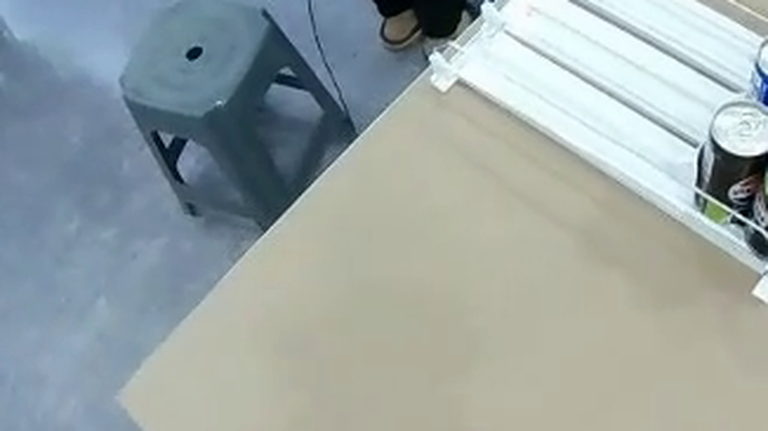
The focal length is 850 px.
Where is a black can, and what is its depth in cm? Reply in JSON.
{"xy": [745, 128], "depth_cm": 60.7}
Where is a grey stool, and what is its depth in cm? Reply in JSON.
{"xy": [208, 62], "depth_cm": 148.7}
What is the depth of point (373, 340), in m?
0.705
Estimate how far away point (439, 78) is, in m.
0.810
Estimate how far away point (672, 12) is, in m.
0.813
